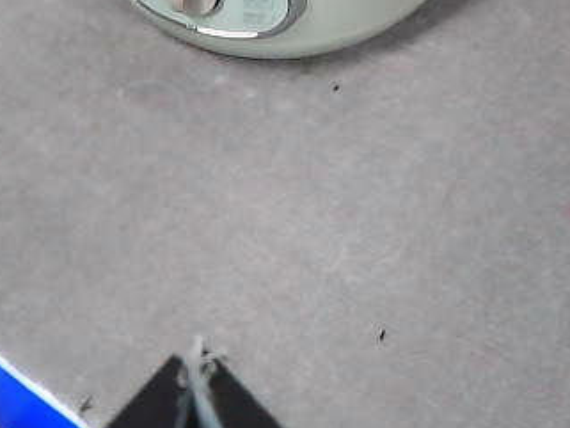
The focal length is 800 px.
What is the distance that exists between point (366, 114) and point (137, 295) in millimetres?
179

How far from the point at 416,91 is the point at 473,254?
113mm

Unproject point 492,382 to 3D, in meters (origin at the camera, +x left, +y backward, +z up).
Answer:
(-0.105, -0.421, -0.086)

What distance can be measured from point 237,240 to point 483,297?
0.14 metres

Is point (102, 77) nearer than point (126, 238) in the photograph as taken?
No

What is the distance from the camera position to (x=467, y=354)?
1.403 feet

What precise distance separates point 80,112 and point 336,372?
0.23 metres

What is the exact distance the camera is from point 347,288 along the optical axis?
0.45m

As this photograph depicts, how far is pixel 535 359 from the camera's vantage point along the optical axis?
427 mm

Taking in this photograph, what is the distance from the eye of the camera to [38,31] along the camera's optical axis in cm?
53.0

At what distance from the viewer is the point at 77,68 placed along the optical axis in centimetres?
51.6

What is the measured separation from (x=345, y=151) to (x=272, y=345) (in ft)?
0.42

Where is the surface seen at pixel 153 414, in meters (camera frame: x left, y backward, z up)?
(0.017, -0.104, -0.026)

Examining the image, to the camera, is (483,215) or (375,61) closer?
(483,215)

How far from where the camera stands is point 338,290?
1.458ft

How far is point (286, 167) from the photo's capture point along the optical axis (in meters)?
0.48

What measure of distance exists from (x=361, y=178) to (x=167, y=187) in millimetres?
115

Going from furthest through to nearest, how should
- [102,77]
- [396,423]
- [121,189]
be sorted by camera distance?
[102,77], [121,189], [396,423]

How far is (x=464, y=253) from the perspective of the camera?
455 mm

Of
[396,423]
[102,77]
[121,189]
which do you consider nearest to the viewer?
[396,423]

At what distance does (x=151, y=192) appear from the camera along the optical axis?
473 millimetres

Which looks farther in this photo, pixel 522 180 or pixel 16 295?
pixel 522 180

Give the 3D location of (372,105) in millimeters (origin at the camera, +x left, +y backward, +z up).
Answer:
(-53, -502, 67)
